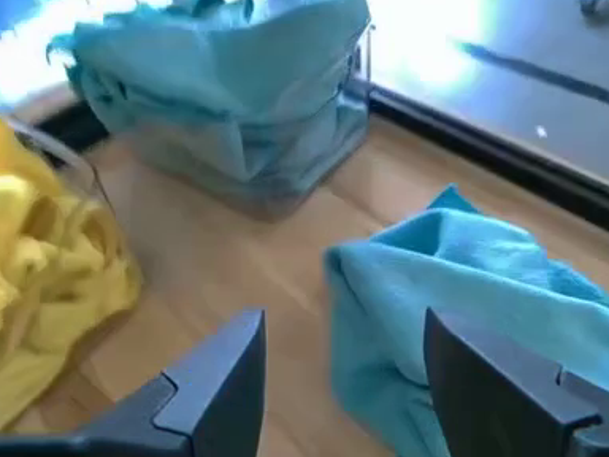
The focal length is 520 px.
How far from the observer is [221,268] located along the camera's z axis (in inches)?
15.56

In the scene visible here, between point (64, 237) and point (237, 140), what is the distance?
0.13 meters

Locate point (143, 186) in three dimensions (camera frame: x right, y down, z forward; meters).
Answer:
(-0.153, -0.040, 0.488)

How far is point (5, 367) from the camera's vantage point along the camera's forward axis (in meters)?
0.31

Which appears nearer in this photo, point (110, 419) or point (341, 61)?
point (110, 419)

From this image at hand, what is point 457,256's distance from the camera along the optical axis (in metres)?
0.31

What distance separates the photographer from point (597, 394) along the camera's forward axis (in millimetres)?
67

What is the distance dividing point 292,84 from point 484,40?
2.06 m

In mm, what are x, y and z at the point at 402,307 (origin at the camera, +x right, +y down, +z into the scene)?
(52, 42, 276)

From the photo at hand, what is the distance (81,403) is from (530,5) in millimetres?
2495

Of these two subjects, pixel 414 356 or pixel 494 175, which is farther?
pixel 494 175

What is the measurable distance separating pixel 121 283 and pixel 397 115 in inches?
10.93

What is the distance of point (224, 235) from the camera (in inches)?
16.53

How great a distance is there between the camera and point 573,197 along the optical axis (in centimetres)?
36.1

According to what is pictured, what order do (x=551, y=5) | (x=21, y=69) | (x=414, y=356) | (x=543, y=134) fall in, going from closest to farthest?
1. (x=414, y=356)
2. (x=21, y=69)
3. (x=543, y=134)
4. (x=551, y=5)

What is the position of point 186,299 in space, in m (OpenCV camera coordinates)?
(-0.088, 0.052, 0.380)

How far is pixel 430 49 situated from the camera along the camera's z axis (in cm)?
218.8

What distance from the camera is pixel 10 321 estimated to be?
12.11 inches

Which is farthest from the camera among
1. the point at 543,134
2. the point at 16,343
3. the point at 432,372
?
the point at 543,134

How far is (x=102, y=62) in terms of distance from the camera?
1.246 feet

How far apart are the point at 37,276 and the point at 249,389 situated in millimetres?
270

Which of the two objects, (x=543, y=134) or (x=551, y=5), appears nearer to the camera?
(x=543, y=134)

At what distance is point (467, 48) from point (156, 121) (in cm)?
203.3
